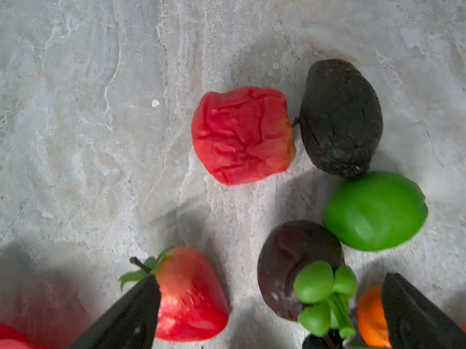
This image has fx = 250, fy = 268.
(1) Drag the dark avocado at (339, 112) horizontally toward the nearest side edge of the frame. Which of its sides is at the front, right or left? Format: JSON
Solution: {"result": "right"}
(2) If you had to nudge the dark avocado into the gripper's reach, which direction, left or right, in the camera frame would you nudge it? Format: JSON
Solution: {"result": "left"}
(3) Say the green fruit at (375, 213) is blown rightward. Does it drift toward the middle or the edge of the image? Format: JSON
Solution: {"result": "the edge"}
